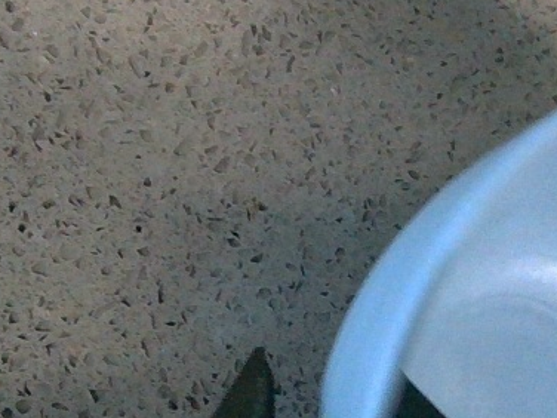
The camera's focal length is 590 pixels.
How distant is the blue bowl located at [553, 368] from the spot at pixel [301, 285]? ~0.062 metres
Depth difference? the blue bowl located at [553, 368] vs. the spot at pixel [123, 246]. ~0.020 metres
For this image, determine the depth of the spot at pixel [301, 285]. ~0.125 metres
From the camera's point of view, is the spot at pixel [196, 261] more than 0.06 metres away? Yes or no? yes
Depth reading at the spot at pixel [249, 329]? ~0.120 metres
